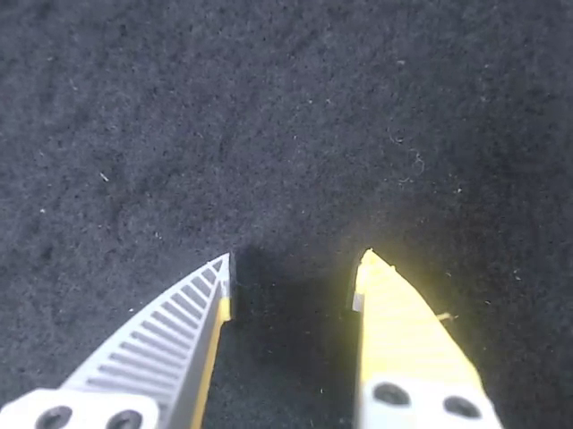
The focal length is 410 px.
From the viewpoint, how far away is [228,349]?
131mm

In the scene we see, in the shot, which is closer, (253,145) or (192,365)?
(192,365)

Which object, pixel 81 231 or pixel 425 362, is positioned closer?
pixel 425 362

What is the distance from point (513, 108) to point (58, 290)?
6.02 inches

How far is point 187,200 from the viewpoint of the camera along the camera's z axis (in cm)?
12.6

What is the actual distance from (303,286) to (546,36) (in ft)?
0.35

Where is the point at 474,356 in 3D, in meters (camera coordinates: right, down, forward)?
(0.065, 0.048, 0.135)

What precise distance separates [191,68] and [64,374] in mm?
105

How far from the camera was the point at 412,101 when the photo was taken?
0.412 feet

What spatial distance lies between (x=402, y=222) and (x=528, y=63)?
6.2cm

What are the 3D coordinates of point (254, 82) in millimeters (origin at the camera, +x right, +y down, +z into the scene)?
(-7, -38, 123)

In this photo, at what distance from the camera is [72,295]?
129mm

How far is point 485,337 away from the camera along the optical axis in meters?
0.13

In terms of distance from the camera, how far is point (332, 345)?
0.13 meters

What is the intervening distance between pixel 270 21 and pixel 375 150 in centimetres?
5.0

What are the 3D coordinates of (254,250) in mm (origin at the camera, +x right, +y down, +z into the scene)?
(-7, 13, 128)

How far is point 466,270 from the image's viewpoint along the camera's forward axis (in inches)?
5.19

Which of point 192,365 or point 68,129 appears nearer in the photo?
point 192,365

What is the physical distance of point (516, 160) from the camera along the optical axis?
0.13 meters

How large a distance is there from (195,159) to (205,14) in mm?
43

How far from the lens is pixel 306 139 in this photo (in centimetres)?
12.5
